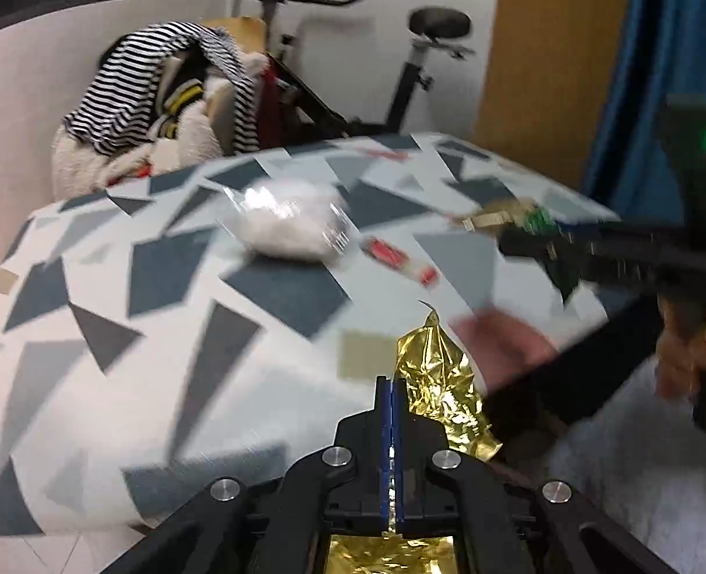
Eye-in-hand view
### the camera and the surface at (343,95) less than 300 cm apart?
Yes.

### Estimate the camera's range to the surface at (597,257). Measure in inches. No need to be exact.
Roughly 6 in.

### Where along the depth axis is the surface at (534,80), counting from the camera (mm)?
Roughly 637 mm.

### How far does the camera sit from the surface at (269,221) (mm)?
Roughly 337 mm.

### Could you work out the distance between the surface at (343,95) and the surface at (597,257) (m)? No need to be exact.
Roughly 1.47 m.

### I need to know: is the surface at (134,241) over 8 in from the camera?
Yes.

